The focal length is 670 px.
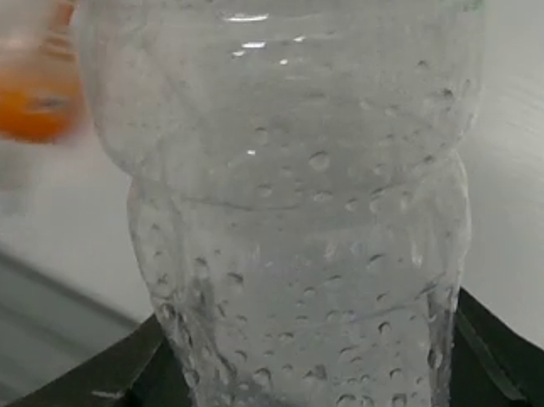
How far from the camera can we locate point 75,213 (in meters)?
0.350

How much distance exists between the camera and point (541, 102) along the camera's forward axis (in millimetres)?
270

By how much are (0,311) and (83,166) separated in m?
0.094

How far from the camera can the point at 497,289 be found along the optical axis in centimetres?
27.8

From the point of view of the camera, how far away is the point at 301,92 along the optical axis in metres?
0.234

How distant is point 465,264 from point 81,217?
0.193 metres

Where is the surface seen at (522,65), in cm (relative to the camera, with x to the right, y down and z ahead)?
(10.6, -5.9, 27.2)

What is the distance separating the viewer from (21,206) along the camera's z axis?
362 millimetres

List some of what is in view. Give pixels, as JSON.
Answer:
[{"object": "plain clear plastic bottle", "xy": [308, 206]}]

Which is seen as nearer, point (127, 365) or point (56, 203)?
point (127, 365)

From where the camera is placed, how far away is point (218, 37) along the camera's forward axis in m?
0.237

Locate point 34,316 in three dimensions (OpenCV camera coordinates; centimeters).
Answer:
(-12.4, 6.0, 36.2)

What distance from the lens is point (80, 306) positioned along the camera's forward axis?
1.156 ft

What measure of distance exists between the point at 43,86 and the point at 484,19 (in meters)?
0.193

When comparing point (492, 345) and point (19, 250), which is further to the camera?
point (19, 250)

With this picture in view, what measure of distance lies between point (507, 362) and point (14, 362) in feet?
1.085

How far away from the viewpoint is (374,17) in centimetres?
22.6

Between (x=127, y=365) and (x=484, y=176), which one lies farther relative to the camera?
(x=484, y=176)
